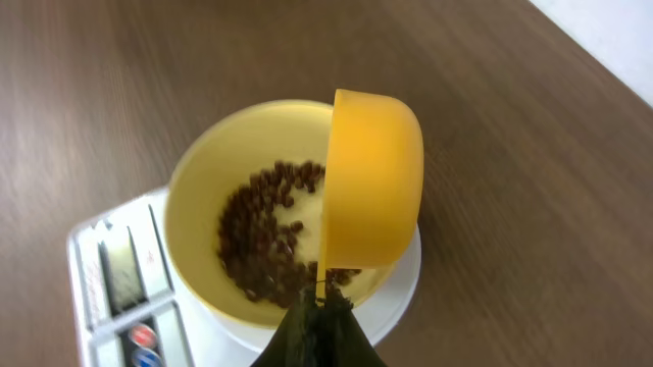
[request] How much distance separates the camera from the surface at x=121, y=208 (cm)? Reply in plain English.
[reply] The range from the camera to the surface at x=121, y=208 is 23.3 cm.
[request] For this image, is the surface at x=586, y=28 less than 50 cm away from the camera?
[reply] Yes.
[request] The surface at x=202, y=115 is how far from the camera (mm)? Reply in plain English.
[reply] The distance between the lens and the surface at x=202, y=115 is 295 mm.
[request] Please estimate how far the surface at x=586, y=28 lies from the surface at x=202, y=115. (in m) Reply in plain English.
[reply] distance from the surface at x=586, y=28 to the surface at x=202, y=115 is roughly 0.377 m
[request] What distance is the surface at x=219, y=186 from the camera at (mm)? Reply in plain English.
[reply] The surface at x=219, y=186 sits 194 mm from the camera.
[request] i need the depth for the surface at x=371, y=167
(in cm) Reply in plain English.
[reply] The camera sees the surface at x=371, y=167 at a depth of 10.0 cm.
